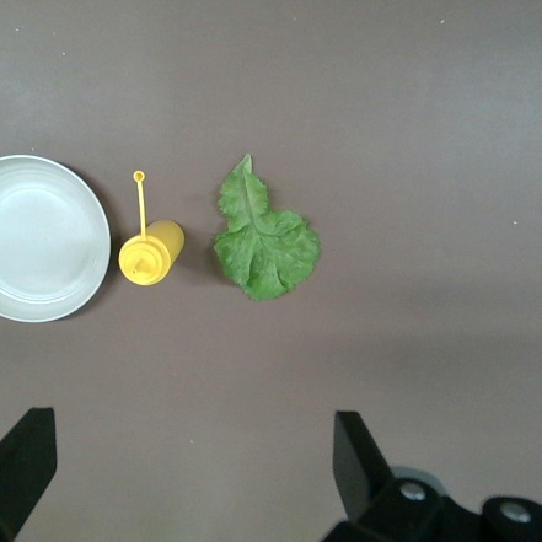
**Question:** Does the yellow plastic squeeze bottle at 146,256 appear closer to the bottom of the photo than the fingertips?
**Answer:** No.

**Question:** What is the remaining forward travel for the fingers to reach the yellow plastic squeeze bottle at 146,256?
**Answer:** 267 millimeters.

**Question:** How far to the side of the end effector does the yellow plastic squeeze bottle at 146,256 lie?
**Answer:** Left by 61 millimeters.

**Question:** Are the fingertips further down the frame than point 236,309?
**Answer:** Yes.

